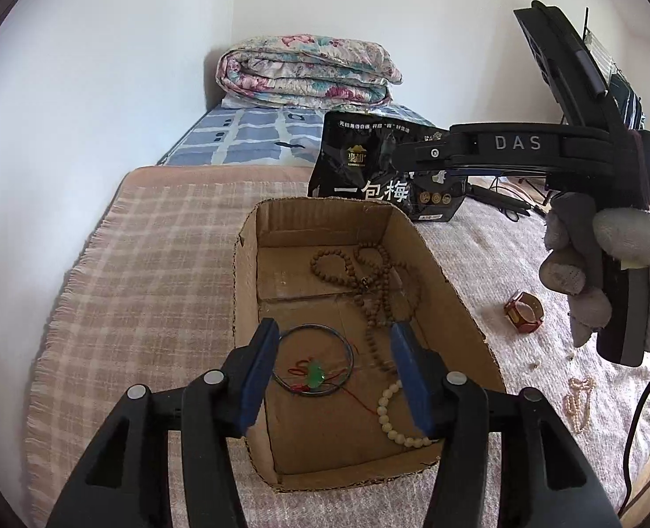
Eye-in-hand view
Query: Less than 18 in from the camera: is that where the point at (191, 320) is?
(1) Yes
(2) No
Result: 1
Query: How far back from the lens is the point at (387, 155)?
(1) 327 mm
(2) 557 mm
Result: 1
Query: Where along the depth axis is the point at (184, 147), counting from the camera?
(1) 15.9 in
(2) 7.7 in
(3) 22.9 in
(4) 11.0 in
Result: 3
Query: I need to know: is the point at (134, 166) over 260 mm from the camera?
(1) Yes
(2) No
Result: 1
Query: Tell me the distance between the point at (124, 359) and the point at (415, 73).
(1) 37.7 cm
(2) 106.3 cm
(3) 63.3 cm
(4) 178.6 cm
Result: 4
